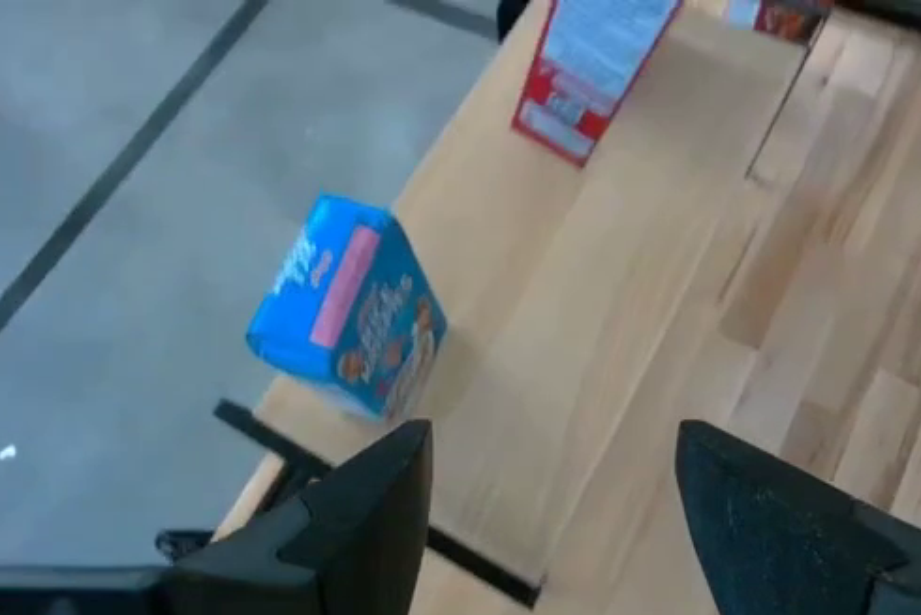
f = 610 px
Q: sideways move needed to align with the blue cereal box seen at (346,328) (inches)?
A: 3.0 in left
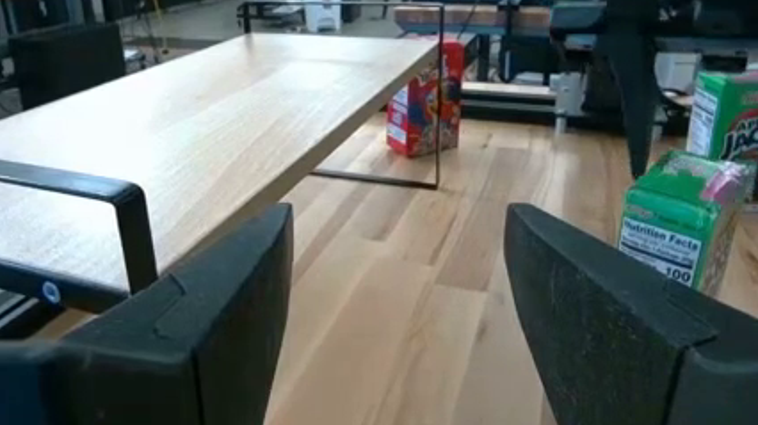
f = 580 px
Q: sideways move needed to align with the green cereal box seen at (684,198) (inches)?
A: 5.8 in right
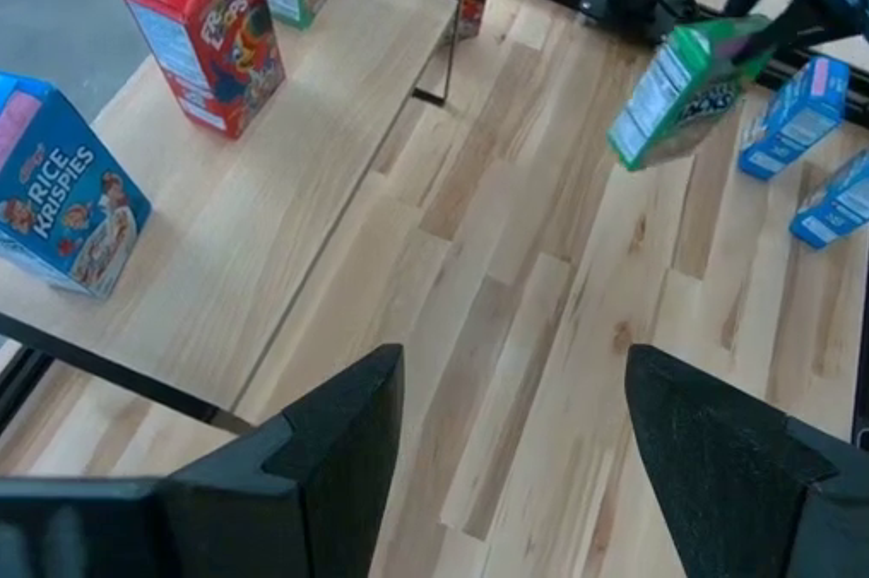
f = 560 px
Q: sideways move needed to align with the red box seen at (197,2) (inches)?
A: 6.6 in left
